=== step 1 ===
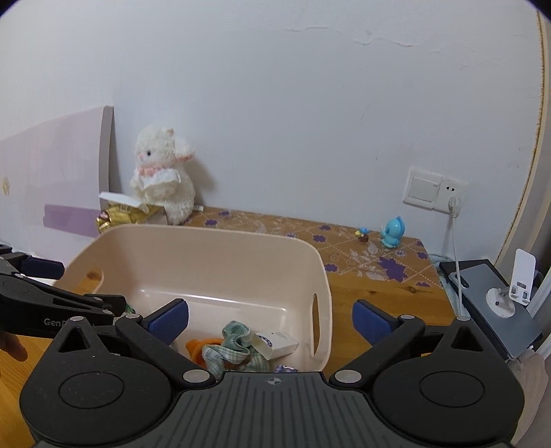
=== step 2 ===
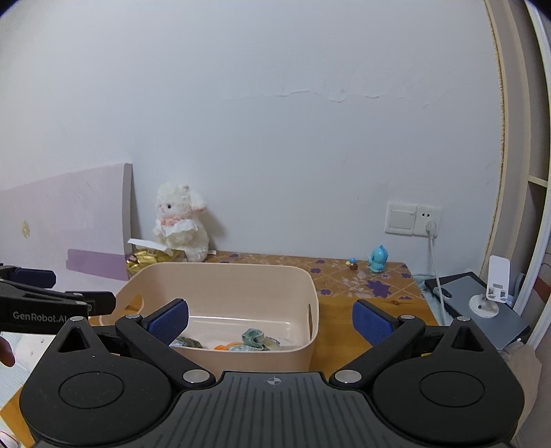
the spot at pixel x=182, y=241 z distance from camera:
25.8 in
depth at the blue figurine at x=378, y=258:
25.5 in
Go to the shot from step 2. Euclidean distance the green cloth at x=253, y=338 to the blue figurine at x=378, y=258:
17.0 in
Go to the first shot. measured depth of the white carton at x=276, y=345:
11.2 in
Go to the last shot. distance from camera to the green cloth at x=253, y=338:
14.2 in
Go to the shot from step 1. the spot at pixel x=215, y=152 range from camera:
23.5 in
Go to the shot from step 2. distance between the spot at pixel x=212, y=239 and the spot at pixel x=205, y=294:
13.8 in
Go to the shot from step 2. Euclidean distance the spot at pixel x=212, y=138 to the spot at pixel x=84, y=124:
22.5 in
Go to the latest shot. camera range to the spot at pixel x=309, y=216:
28.3 in
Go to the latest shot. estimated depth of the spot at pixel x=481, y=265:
26.6 in
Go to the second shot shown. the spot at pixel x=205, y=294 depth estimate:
18.4 in
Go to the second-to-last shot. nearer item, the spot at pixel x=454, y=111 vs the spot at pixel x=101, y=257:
the spot at pixel x=101, y=257
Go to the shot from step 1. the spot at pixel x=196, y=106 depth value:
21.3 in
